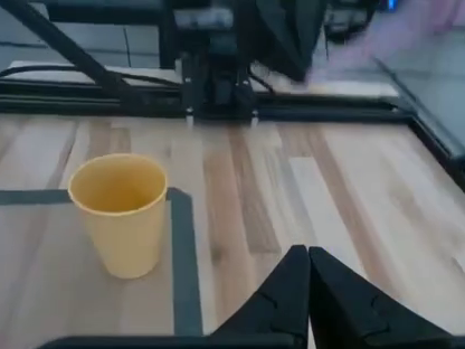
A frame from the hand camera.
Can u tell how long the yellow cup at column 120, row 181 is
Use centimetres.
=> 12
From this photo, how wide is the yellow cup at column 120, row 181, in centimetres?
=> 7
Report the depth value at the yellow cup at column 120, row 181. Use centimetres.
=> 35
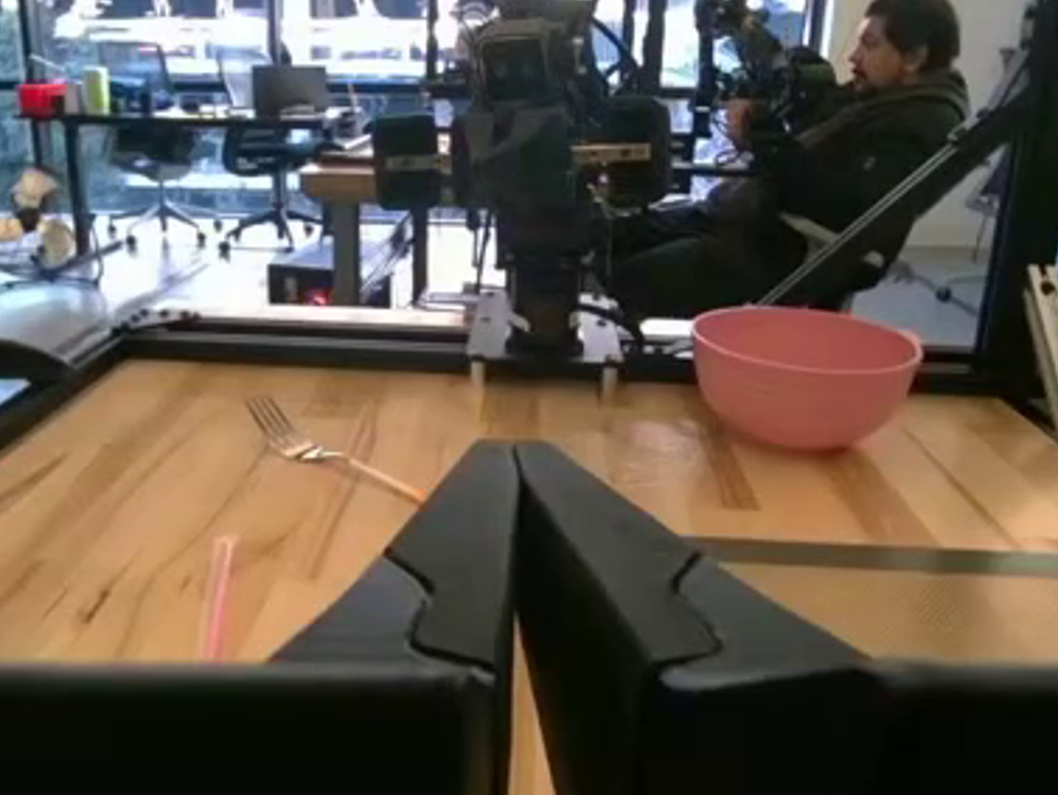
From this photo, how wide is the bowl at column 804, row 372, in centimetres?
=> 13
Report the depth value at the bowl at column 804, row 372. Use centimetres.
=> 58
